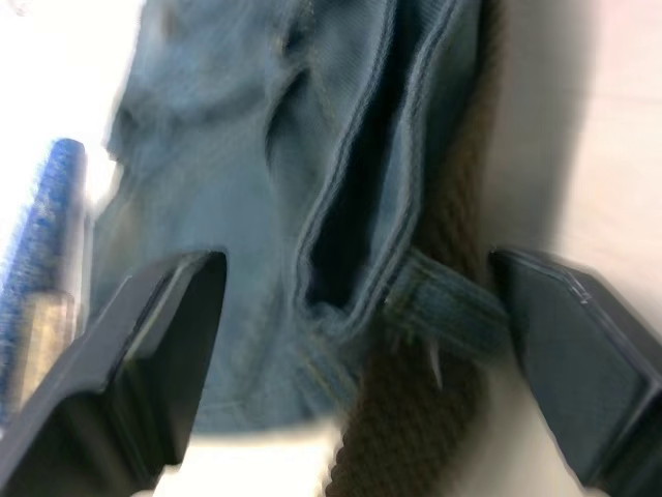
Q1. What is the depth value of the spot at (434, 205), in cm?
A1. 8.2 cm

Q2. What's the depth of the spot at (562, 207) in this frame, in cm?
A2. 9.7 cm

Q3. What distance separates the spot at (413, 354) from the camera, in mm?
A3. 79 mm

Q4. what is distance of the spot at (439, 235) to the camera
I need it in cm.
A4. 8.0 cm

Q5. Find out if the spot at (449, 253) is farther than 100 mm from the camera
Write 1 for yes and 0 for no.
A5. 0

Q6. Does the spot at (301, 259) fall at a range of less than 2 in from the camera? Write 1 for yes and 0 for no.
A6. 0

